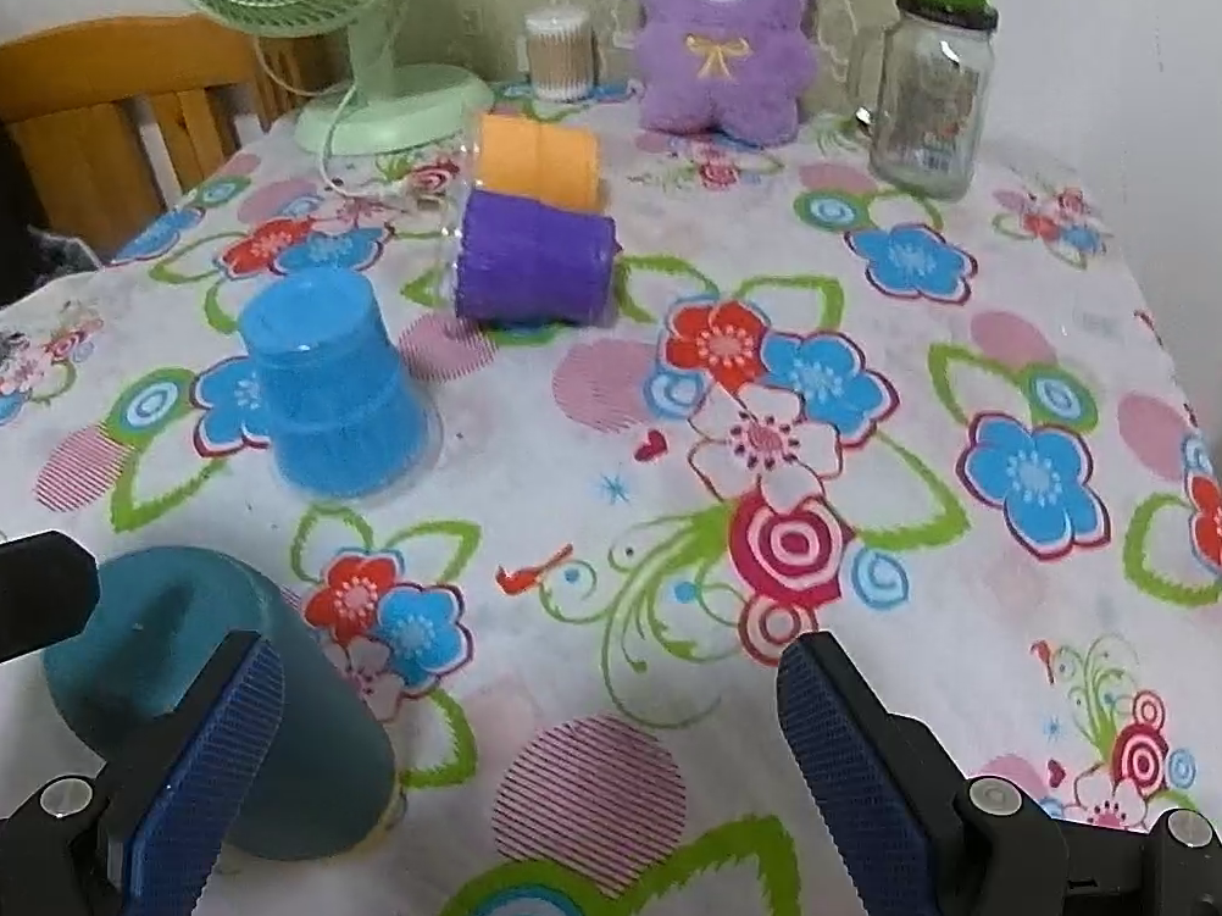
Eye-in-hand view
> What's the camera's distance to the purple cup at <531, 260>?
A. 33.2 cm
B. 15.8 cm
A.
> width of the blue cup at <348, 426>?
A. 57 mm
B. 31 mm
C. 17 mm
A.
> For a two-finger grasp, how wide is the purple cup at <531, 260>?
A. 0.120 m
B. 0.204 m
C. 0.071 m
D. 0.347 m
C.
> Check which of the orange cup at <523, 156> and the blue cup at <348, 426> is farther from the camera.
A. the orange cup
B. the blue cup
A.
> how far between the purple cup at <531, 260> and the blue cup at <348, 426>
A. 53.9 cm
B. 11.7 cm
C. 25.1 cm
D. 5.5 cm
B.
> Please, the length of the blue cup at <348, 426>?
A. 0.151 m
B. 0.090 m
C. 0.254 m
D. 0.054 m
B.
